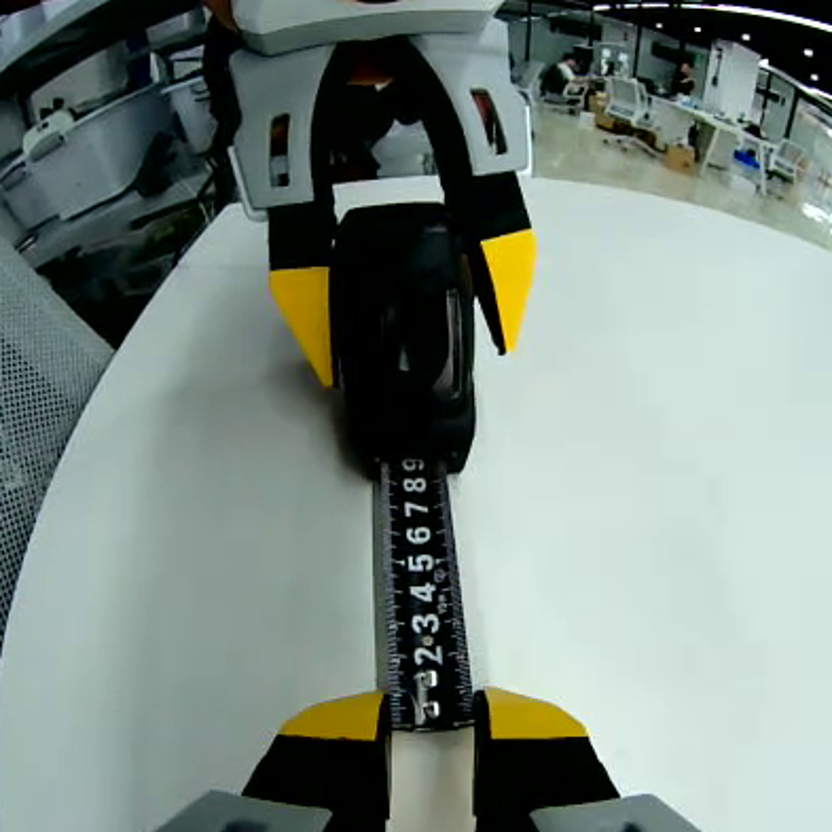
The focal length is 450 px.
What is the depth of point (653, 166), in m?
2.537
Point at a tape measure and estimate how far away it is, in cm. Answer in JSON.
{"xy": [426, 663], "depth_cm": 11.4}
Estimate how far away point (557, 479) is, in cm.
16.6
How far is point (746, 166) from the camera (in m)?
2.550
